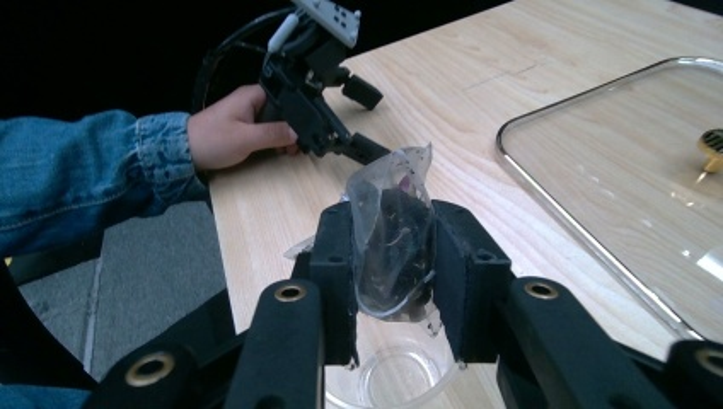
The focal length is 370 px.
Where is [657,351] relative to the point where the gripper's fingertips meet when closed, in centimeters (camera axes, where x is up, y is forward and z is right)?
(-7.8, 9.7, 16.0)

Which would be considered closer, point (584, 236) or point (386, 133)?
point (584, 236)

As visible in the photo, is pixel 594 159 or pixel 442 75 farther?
pixel 442 75

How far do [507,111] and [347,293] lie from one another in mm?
352

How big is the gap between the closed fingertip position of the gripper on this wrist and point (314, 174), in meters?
0.252

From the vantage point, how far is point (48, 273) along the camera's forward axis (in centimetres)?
122.0

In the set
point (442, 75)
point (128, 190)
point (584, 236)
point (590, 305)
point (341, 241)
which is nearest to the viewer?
point (341, 241)

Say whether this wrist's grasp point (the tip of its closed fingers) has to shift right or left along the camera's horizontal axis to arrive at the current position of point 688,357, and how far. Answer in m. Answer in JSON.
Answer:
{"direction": "right", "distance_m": 0.042}

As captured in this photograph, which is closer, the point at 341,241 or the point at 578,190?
the point at 341,241

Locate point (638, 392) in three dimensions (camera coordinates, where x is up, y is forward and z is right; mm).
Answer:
(-24, 47, 35)

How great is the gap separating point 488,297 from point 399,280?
26 millimetres

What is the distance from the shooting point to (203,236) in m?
1.226

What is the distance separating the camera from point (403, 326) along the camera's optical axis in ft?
0.794

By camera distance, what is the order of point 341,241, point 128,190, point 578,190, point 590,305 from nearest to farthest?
point 341,241 < point 590,305 < point 578,190 < point 128,190

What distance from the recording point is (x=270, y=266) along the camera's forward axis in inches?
11.51

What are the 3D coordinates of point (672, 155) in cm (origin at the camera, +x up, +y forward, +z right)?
(4.0, 30.1, 25.5)

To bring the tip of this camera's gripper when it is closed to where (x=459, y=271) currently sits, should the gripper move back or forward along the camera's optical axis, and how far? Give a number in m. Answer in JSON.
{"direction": "back", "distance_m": 0.035}

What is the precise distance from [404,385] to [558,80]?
35.0 centimetres

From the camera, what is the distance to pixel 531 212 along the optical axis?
28.7 cm

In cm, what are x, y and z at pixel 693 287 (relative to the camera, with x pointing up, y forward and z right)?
(-5.2, 23.0, 20.7)

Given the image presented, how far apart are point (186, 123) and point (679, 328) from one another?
0.391 m

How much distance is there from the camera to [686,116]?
1.078 feet

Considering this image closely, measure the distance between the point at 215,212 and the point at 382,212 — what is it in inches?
11.23

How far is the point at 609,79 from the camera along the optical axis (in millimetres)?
382

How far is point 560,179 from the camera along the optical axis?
0.303 m

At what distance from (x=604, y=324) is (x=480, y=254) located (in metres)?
0.203

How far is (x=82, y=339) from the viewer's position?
3.368 feet
